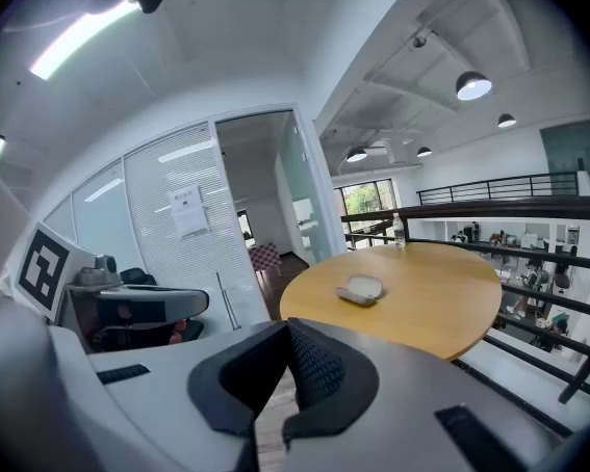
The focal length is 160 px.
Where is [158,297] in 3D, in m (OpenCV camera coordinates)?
(-0.124, 0.056, 0.110)

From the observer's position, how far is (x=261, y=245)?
2947 millimetres

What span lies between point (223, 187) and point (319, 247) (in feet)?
4.197

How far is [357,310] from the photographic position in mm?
484

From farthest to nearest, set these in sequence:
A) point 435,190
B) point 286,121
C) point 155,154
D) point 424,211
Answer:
point 435,190 → point 286,121 → point 155,154 → point 424,211

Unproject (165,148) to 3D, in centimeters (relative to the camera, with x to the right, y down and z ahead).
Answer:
(-127.8, -89.1, 119.1)

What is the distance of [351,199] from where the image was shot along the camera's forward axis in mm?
5225

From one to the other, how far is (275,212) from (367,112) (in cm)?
358.6

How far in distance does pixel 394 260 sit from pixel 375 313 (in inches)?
17.53

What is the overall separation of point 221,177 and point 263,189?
9.117ft

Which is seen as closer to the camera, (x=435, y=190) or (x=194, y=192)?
(x=194, y=192)

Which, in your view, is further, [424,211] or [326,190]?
[326,190]

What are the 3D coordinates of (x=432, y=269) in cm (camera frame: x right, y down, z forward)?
(59.3, 14.1, 54.7)

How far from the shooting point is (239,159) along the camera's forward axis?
143.66 inches

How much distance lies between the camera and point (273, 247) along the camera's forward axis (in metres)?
2.959

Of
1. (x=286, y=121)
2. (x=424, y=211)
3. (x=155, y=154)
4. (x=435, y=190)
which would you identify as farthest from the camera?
(x=435, y=190)

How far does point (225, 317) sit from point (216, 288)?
13.05 inches

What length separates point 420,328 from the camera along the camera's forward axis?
0.314 meters

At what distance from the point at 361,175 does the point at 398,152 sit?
56.10 inches

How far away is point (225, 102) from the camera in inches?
50.63

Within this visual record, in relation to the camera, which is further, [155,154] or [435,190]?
[435,190]

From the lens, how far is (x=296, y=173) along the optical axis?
1.967m

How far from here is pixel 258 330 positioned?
0.089 m
